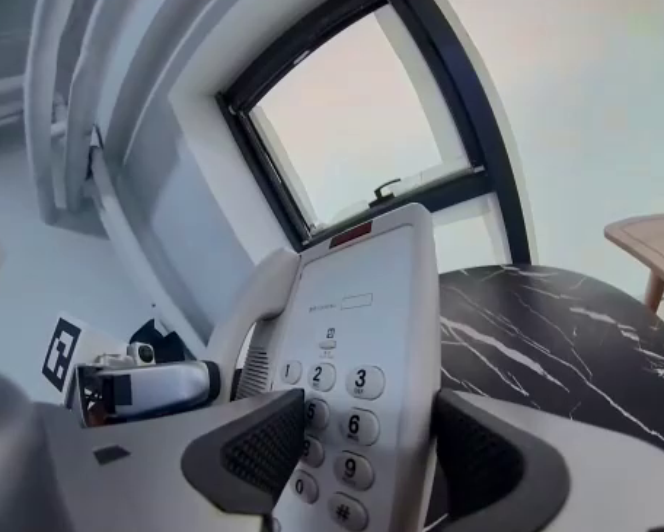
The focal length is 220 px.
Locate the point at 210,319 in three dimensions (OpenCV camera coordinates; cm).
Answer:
(-77.7, 32.3, 132.3)

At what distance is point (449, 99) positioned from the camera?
0.58 meters

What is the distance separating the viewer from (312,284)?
127mm

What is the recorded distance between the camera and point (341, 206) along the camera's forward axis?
1.00 metres

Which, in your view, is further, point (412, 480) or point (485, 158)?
point (485, 158)

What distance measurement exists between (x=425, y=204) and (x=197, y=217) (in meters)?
0.95

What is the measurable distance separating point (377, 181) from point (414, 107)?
12.58 inches

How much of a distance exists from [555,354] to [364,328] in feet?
1.04

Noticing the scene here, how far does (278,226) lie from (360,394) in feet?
3.36

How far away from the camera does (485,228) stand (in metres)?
0.73

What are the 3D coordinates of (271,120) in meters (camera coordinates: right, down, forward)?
(-0.298, -0.675, 0.952)

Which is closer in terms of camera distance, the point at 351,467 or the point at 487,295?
the point at 351,467

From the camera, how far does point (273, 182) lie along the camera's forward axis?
3.328ft

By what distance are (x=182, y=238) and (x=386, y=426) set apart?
50.27 inches

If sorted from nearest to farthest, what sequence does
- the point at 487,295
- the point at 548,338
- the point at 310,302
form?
the point at 310,302 → the point at 548,338 → the point at 487,295

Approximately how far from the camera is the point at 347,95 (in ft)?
2.52

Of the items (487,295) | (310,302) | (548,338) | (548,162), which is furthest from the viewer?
(548,162)

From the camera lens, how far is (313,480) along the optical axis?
0.252 feet

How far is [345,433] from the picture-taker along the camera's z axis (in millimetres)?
78

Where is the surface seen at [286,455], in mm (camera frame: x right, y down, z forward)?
(-22, 75, 72)

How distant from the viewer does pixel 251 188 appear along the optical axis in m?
0.97

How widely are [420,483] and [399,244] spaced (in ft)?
0.34

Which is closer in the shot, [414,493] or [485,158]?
[414,493]
